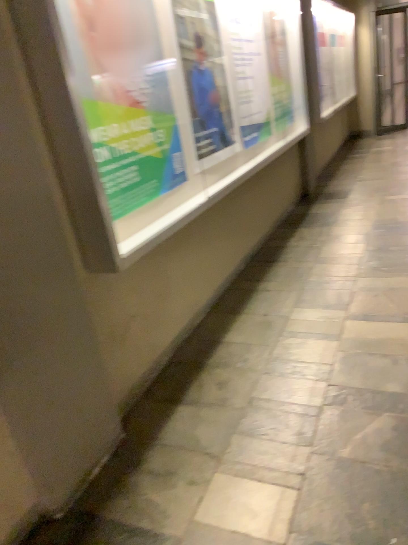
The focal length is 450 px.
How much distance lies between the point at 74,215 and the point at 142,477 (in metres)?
1.09

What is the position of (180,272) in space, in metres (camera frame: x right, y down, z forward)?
(-0.13, 0.04, 2.68)

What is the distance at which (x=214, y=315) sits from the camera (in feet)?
9.69

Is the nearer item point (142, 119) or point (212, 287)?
point (142, 119)

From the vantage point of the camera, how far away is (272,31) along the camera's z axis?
4.11m

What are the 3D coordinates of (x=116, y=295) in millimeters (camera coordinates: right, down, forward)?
(-401, 137, 2098)

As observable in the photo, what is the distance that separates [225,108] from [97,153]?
1.59m

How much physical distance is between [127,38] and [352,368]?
190 cm

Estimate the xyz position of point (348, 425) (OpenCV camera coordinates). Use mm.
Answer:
(602, 658, 1863)

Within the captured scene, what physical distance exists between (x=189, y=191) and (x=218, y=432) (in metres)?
1.37

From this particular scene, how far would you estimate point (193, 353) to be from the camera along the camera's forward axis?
2.57m

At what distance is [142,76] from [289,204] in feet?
9.50

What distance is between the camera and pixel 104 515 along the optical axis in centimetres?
166

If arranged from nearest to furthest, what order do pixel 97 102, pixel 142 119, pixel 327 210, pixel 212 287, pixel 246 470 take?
pixel 246 470, pixel 97 102, pixel 142 119, pixel 212 287, pixel 327 210

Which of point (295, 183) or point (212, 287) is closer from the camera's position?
point (212, 287)

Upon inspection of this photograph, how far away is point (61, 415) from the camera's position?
5.47ft

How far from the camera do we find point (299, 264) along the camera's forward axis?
3531mm

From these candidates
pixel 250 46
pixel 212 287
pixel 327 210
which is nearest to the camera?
pixel 212 287

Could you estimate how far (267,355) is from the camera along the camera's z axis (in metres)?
2.45

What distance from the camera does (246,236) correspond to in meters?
3.71

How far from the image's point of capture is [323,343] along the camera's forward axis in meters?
2.47

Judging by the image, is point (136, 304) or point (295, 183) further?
point (295, 183)

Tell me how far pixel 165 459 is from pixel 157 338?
0.71 metres
